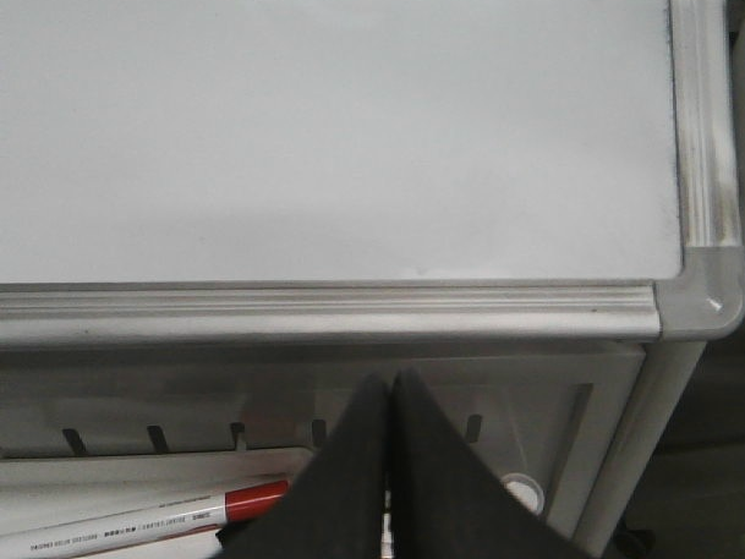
Estimate the straight-line distance from the gripper tips to the marker at (191,515). Don't use digits.
Twenty-three centimetres.

Which horizontal and vertical shift centers the end effector on the red cap? Don't use digits.
Left seven centimetres / down fifteen centimetres.

How far forward is the red cap, measured from the fingertips along where the gripper points? Don't use digits.
Fourteen centimetres.

